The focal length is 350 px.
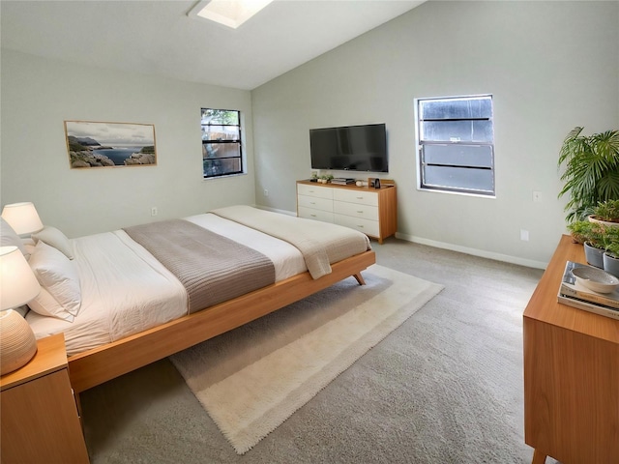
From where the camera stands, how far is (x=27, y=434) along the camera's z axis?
1.35 m

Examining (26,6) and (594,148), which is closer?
(594,148)

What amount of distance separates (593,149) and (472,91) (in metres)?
1.52

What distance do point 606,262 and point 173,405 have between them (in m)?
2.27

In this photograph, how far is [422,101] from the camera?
4363 millimetres

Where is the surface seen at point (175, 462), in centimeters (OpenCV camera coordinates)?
(-60, 104, 156)

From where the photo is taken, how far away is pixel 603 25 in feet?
9.60

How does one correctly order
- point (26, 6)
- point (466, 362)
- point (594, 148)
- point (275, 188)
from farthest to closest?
point (275, 188) → point (26, 6) → point (594, 148) → point (466, 362)

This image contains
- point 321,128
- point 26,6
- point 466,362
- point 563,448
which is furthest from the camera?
point 321,128

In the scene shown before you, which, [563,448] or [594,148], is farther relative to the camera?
[594,148]

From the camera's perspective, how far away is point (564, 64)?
3.17 meters

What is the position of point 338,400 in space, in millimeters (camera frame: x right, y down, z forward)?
(156, 923, 1896)

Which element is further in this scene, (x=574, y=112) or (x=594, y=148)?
(x=574, y=112)

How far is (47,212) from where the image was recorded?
4.46 m

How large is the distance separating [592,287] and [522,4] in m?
3.22

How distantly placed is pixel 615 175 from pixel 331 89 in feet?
12.4

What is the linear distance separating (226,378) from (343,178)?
3.81m

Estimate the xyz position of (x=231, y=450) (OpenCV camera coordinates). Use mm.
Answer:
(-361, 1017, 1609)

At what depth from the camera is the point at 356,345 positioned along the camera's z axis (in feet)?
7.83

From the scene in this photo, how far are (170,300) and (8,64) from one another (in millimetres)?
4003

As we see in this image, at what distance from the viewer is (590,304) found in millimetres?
1341

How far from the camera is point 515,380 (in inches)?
78.8

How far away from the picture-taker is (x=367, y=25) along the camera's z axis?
14.7 feet
